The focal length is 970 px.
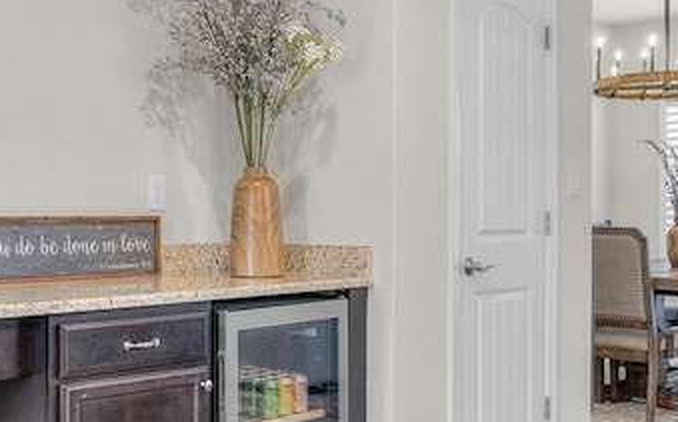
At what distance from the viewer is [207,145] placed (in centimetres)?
334

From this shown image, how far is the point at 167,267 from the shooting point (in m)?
3.16

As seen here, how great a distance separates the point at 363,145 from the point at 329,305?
0.53m

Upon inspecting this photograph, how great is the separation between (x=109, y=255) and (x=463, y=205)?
1188 millimetres

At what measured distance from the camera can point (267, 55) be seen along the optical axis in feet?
9.77

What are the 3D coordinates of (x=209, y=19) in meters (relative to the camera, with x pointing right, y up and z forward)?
(-0.40, 0.60, 3.01)

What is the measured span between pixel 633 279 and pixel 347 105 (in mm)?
2521

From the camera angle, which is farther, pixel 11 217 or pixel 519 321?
pixel 519 321

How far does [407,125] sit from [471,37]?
0.48m

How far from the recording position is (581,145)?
3.93m

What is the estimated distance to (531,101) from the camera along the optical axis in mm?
3663

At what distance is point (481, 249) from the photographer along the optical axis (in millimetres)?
3404

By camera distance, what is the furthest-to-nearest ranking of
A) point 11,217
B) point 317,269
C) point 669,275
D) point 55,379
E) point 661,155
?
point 661,155
point 669,275
point 317,269
point 11,217
point 55,379

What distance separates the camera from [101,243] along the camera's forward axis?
9.61 feet

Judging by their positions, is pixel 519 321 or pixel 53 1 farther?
pixel 519 321

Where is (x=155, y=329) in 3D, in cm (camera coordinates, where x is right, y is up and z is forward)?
(-47, -30, 248)

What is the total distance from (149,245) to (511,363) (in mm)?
1387

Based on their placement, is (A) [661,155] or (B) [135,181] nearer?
(B) [135,181]

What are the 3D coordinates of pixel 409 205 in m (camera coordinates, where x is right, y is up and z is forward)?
(0.22, 0.02, 3.10)

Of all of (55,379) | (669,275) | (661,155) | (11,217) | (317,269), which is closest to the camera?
(55,379)

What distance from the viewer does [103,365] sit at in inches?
92.8

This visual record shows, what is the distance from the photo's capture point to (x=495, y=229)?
11.4 feet

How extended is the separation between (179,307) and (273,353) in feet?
1.31
